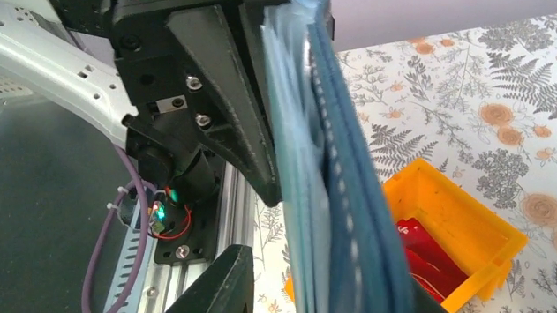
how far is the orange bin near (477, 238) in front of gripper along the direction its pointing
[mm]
200 millimeters
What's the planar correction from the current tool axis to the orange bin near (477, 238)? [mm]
Right: 153 millimeters and down: 165 millimeters
